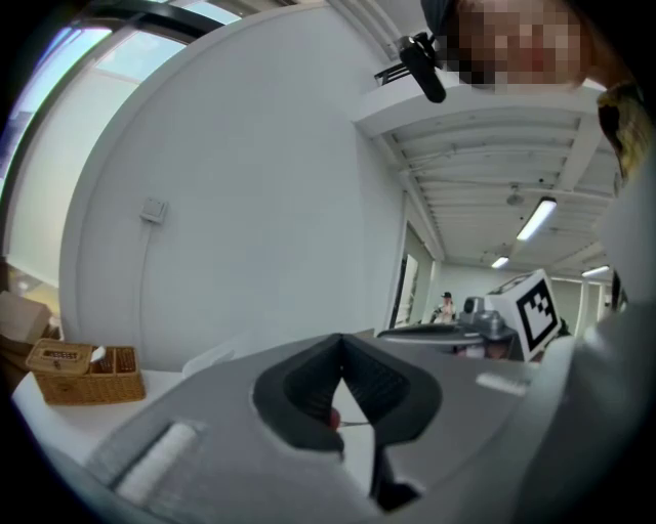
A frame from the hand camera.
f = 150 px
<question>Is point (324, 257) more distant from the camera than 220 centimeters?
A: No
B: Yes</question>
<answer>A: No</answer>
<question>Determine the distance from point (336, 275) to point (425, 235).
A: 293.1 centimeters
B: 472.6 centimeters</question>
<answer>A: 293.1 centimeters</answer>
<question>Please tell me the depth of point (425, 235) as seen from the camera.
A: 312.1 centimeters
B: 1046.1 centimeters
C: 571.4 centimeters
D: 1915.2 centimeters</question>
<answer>A: 312.1 centimeters</answer>
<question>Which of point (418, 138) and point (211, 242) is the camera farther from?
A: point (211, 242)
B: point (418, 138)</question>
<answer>B: point (418, 138)</answer>
